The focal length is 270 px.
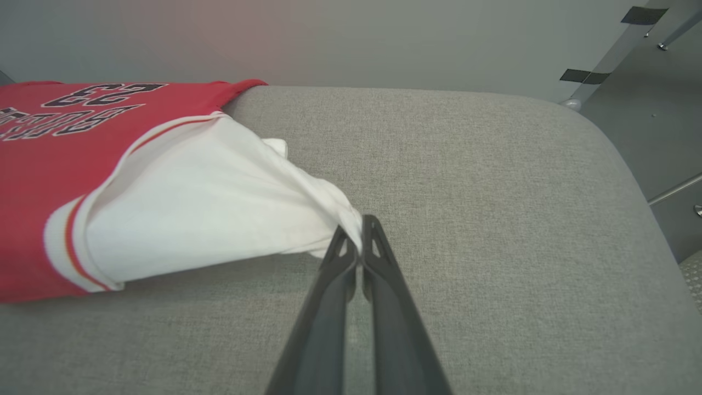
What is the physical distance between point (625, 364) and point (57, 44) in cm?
85.1

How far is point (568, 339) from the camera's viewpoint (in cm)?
15.7

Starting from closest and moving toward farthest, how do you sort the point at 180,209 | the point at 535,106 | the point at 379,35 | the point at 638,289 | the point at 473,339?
the point at 180,209 < the point at 473,339 < the point at 638,289 < the point at 535,106 < the point at 379,35

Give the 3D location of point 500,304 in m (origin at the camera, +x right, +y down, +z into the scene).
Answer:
(0.093, 0.067, 0.164)

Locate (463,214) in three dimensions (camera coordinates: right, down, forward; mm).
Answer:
(82, 13, 194)

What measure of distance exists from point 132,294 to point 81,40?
0.550 m

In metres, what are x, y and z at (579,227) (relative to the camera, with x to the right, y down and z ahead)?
(0.170, 0.022, 0.194)

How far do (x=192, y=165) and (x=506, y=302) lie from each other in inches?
7.86

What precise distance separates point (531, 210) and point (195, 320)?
0.786 ft

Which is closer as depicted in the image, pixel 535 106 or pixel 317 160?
pixel 317 160

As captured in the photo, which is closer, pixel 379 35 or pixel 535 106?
pixel 535 106

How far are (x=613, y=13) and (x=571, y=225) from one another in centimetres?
31.1

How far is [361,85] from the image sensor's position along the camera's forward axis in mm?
450

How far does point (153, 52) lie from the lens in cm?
44.8

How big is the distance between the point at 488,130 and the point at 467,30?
202 mm

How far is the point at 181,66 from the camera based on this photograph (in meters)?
0.464

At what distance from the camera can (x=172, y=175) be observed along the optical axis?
5.42 inches

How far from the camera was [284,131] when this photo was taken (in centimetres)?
23.2

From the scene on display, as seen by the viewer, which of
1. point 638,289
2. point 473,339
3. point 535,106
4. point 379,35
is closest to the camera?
point 473,339

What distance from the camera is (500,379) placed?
145 millimetres

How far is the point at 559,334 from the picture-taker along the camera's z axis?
15.8cm

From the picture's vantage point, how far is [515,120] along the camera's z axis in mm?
250

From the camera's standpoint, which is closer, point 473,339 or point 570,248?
point 473,339
